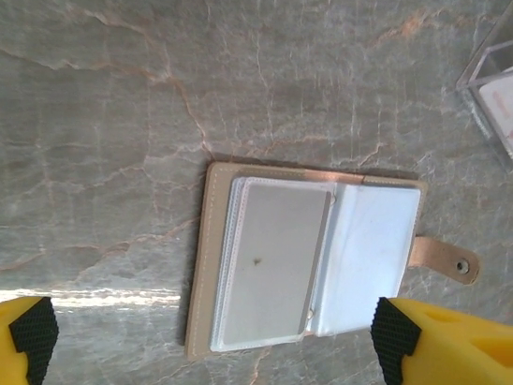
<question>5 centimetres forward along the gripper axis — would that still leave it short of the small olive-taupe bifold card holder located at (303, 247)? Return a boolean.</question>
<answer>true</answer>
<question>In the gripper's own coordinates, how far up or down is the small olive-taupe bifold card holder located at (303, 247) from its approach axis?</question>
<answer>51 millimetres down</answer>
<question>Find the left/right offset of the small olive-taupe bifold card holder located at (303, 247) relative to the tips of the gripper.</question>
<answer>49 millimetres right</answer>
